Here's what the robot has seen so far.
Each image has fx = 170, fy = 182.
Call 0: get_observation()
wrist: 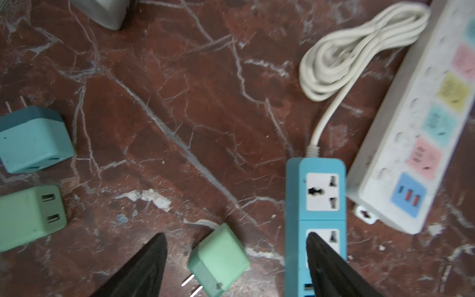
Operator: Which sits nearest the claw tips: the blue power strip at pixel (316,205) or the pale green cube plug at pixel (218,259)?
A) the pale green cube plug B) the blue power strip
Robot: A
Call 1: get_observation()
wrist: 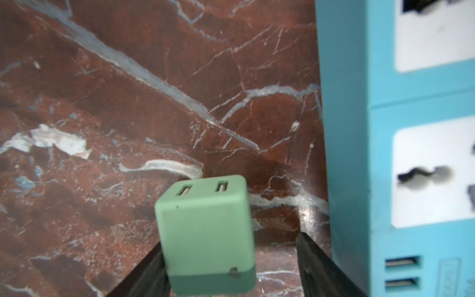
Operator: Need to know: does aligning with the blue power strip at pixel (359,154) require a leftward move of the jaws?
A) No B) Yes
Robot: A
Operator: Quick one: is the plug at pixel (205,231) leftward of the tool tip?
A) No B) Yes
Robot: B
